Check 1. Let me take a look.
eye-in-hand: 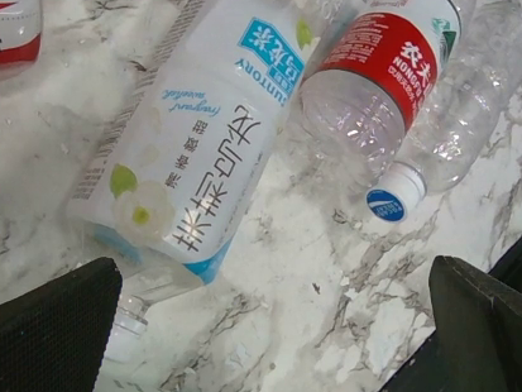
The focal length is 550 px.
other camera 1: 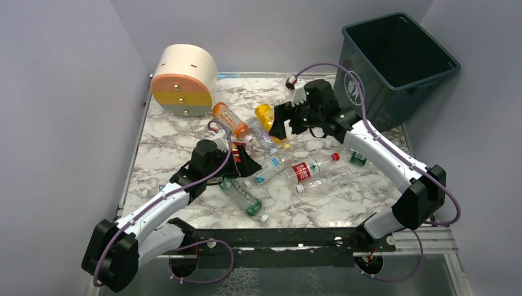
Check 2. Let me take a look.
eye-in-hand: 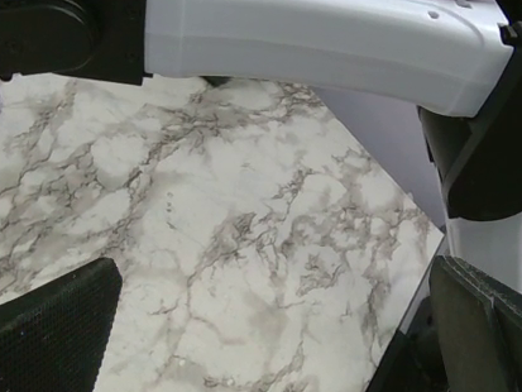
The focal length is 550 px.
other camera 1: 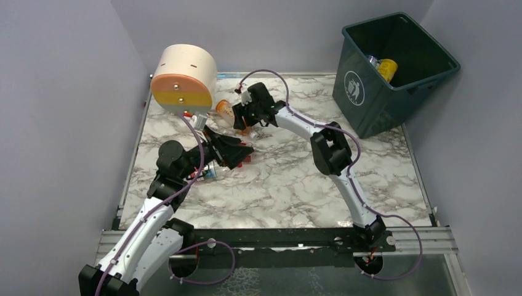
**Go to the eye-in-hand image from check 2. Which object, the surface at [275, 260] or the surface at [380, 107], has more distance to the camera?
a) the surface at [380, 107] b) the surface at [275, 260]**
a

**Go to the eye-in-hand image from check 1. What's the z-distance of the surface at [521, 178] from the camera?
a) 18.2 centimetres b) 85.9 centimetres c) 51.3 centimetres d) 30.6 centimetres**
c

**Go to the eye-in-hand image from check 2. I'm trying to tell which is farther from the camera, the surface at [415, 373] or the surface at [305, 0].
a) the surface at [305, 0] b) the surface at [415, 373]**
b

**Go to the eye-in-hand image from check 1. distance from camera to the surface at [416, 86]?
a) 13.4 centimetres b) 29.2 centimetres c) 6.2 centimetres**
b

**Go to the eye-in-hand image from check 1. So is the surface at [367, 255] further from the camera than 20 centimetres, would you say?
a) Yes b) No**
a

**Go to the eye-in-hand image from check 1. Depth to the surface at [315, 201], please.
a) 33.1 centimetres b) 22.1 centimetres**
a

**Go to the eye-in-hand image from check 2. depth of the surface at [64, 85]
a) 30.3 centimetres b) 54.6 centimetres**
b

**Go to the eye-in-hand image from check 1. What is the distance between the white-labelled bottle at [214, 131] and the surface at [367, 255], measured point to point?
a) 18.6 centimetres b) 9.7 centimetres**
a

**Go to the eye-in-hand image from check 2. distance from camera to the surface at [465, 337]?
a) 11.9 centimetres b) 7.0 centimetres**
a

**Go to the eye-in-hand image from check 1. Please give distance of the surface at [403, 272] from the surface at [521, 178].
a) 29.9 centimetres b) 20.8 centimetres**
b

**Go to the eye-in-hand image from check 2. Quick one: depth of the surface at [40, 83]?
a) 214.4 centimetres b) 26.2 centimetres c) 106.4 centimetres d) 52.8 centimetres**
d

